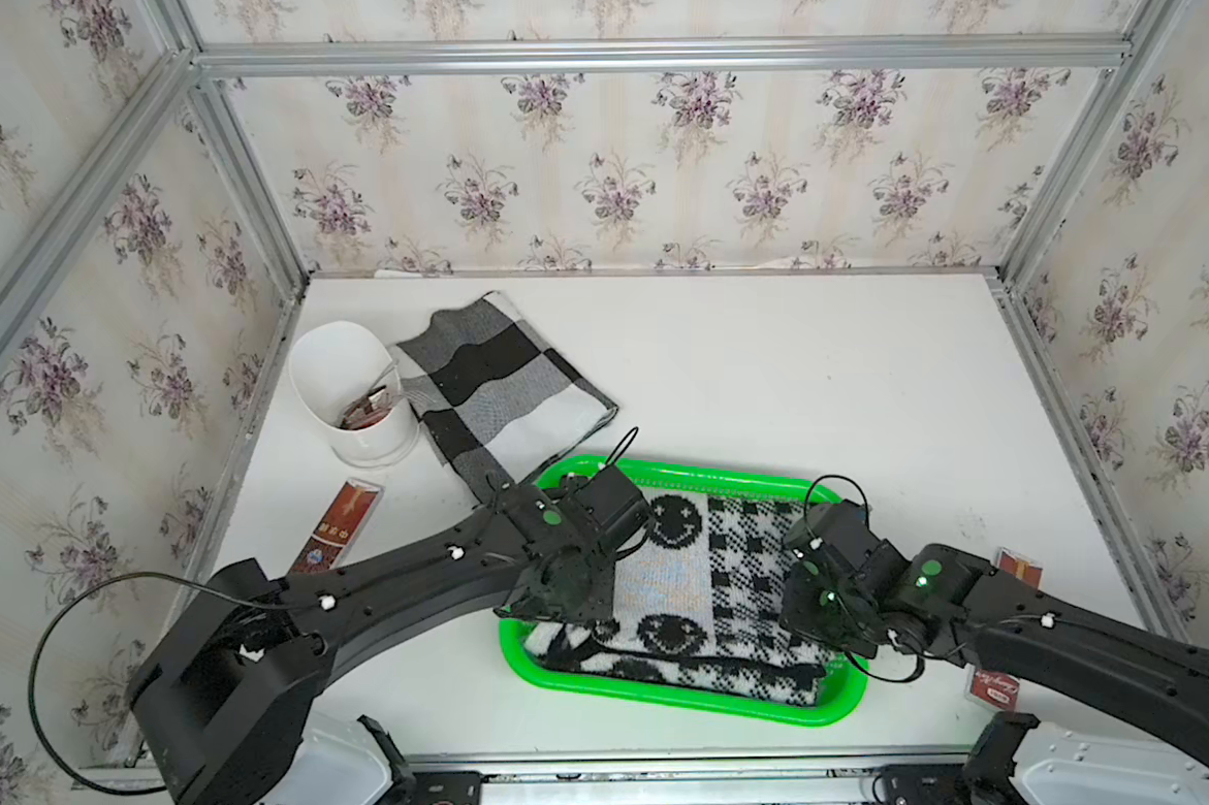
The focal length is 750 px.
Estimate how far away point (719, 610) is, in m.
0.813
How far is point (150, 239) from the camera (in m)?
0.917
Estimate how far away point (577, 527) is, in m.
0.613
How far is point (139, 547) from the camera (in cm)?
87.5
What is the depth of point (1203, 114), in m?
0.881
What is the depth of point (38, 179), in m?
0.740
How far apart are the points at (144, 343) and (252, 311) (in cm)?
25.2
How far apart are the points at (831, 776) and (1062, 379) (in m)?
0.708
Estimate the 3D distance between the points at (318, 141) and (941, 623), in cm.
98.5
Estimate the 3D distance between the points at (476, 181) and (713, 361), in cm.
45.3
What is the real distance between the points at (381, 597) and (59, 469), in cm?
51.9
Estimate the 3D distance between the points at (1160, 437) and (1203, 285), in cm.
19.9
